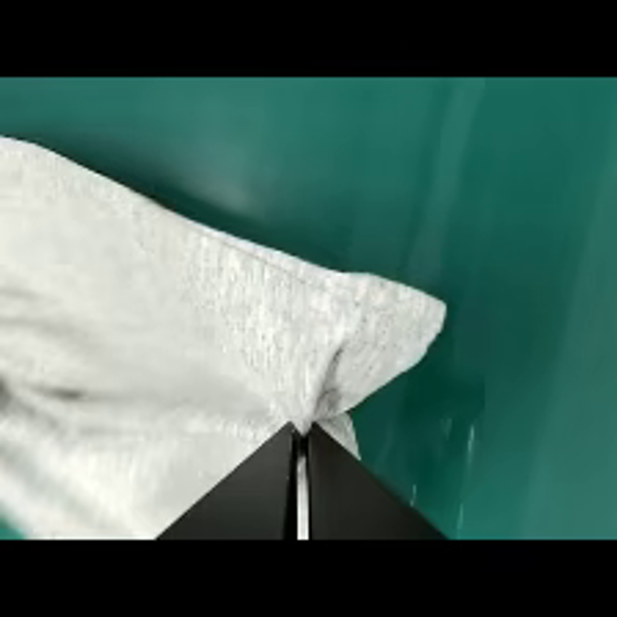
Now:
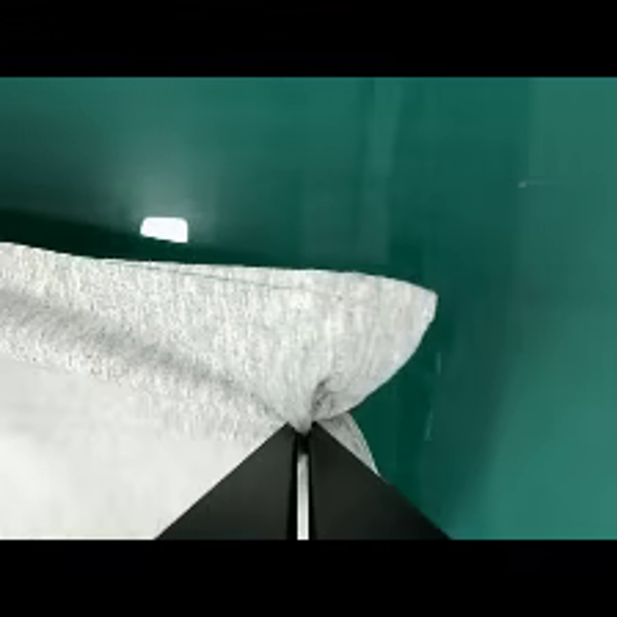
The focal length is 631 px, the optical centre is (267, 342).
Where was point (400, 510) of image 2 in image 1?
on the gripper
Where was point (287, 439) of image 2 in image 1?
on the gripper
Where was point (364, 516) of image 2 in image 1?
on the gripper
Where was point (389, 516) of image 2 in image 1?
on the gripper
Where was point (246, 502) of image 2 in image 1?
on the gripper
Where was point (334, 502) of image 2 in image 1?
on the gripper
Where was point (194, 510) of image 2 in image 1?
on the gripper
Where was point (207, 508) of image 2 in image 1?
on the gripper
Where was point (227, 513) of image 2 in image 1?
on the gripper
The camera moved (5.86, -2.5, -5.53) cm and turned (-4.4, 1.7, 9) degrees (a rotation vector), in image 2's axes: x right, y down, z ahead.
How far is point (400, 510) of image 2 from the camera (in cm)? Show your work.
Match in image 1: it moves with the camera, so can't triangulate
Depth ≈ 11.4 cm
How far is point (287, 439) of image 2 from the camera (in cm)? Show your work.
Match in image 1: it moves with the camera, so can't triangulate
Depth ≈ 15.4 cm
